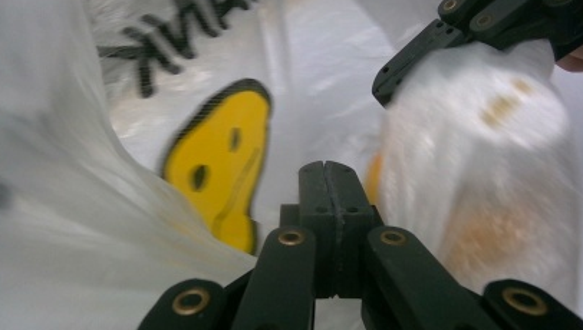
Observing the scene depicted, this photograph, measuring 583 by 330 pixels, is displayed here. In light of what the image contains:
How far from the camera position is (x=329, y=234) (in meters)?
0.086

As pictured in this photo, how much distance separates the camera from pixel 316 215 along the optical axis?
0.086 metres

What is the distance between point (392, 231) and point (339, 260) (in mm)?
17

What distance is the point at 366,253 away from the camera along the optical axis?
3.04 inches

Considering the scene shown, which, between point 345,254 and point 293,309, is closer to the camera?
point 293,309

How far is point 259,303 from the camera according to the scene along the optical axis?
5.8 centimetres

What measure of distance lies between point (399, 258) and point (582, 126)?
321mm

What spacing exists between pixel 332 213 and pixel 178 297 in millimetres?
45

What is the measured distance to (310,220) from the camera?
8.6 cm

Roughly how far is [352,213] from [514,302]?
40 mm

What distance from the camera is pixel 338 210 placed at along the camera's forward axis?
8.9 cm

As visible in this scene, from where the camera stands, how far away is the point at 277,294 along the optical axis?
0.197 feet

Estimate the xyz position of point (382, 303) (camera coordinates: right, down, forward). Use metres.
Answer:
(0.021, 0.032, 0.071)

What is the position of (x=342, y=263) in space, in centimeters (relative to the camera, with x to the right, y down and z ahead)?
(1.4, 2.7, 8.6)

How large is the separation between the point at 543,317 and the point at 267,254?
5.3 cm

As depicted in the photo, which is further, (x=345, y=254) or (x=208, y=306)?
(x=345, y=254)

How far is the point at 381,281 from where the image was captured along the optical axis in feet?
0.223

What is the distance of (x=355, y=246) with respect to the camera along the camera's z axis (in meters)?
0.086

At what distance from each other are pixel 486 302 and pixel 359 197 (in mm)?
42

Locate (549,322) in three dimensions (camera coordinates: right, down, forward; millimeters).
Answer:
(45, 27, 53)

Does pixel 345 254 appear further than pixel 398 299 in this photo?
Yes
